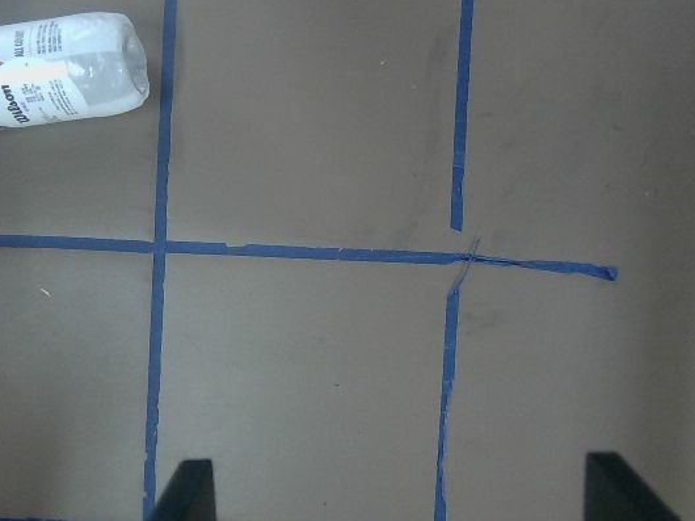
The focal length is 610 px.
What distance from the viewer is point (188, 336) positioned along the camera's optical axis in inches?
19.98

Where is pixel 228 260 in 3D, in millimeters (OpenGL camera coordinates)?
(-98, 0, -504)

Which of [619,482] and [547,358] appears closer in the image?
[619,482]

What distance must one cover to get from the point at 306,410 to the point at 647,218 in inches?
12.83

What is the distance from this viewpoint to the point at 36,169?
0.499 meters

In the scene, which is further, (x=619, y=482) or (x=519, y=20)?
(x=519, y=20)

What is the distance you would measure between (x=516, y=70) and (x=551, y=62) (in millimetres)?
30

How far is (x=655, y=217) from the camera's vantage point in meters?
0.505

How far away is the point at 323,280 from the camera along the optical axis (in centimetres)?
50.6

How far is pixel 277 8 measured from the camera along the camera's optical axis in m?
0.493

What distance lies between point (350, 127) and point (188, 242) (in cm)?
16.4

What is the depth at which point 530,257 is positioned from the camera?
50.6 centimetres

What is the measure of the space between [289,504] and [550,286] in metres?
0.285

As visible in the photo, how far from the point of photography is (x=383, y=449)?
0.514 m

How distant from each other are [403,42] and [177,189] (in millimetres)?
221

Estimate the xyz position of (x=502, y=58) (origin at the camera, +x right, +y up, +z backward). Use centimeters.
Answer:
(12.8, 16.6, -49.7)

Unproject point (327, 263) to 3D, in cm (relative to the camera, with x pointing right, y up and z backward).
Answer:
(-1.7, -0.2, -50.5)

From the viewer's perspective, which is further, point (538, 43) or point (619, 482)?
point (538, 43)

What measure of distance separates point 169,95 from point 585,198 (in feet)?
1.159

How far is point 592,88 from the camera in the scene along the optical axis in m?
0.499

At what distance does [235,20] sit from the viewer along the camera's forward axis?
1.619ft
